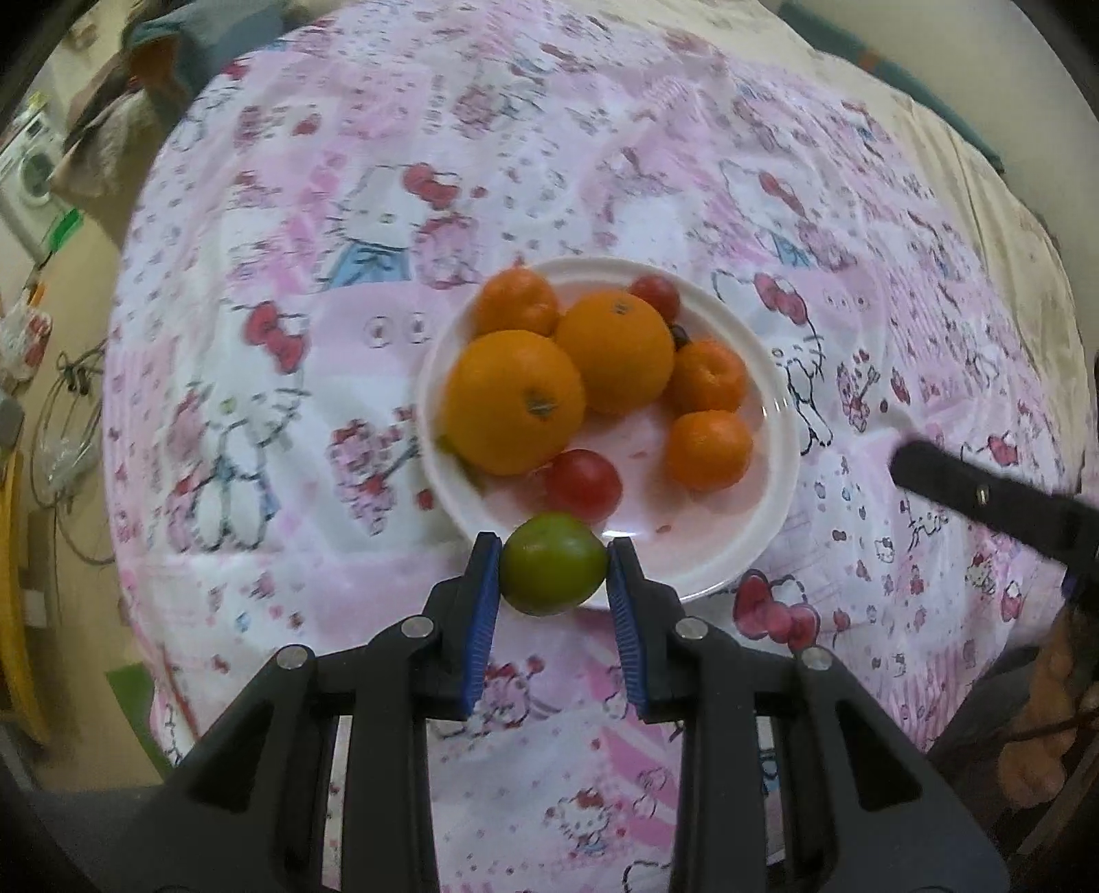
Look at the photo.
If I poke the patterned cloth at (344, 207) on its right side, will it slide toward the centre of the photo?
no
Which half, top or bottom, does the white plate at (777, 440) occupy after the frame is given a three-quarter turn clockwise?
top
To approach the patterned cloth at (344, 207), should a gripper at the image's centre head right or left in the picture?
left
